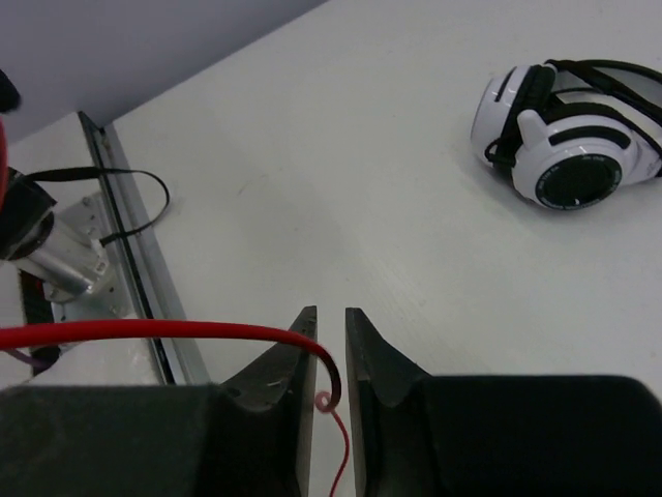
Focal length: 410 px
How much farther off is point (x=288, y=25) than point (x=194, y=303) in centimeters?
20.6
How far is point (x=569, y=80) to point (x=194, y=303) in centimeters?
45.0
How far into the scene is point (x=197, y=114), counting from the camera in centimeters?
57.9
How much distance separates the camera from point (x=618, y=364) in centimeters?
32.0
Give the depth of point (x=569, y=80) relative to the camera. (Unit: centimeters)
40.9
